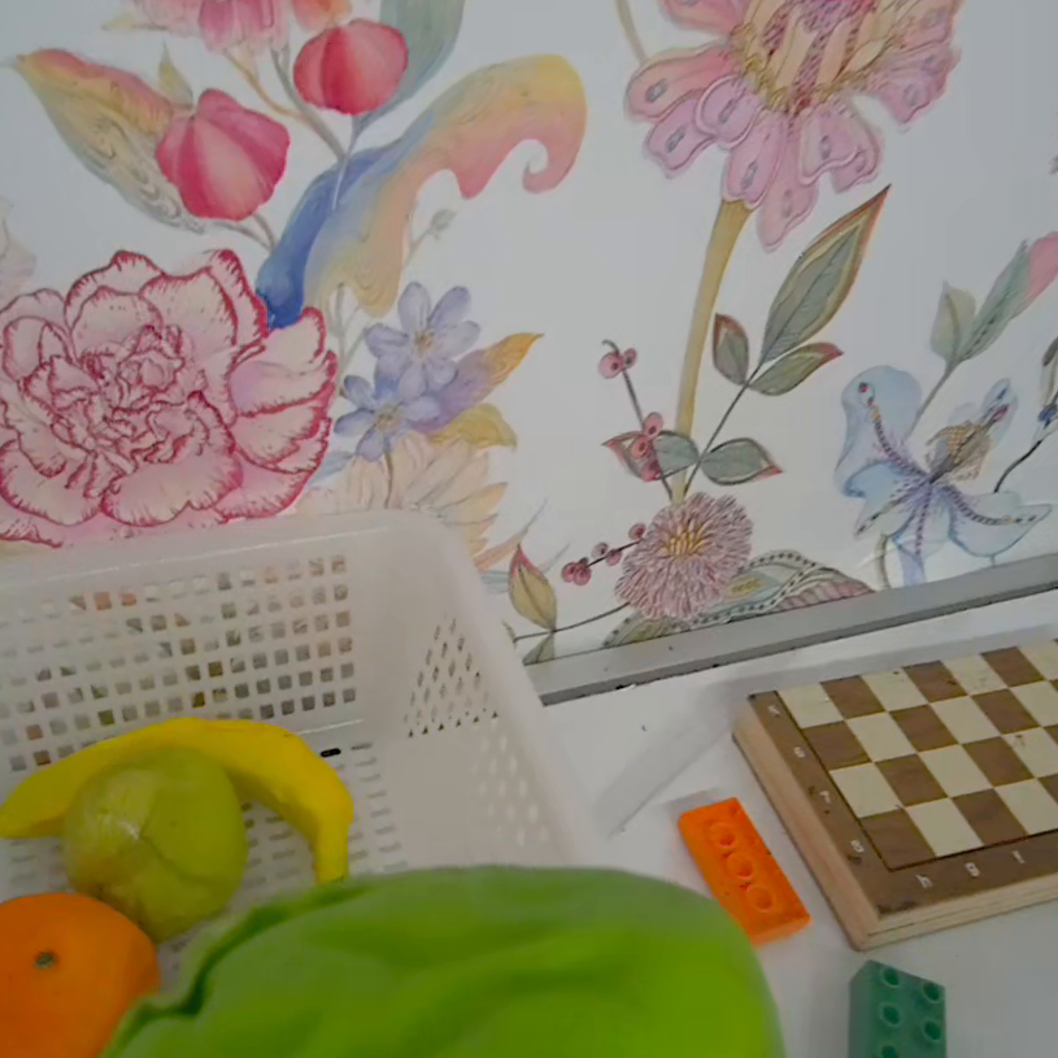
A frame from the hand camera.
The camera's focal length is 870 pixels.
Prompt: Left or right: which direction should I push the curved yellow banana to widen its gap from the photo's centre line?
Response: Left

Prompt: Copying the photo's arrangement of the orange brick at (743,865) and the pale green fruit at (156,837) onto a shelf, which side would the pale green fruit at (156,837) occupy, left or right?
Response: Left

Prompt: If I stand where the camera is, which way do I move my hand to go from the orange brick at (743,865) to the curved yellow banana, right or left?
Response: Left

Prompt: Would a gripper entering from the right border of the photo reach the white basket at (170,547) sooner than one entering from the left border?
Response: No

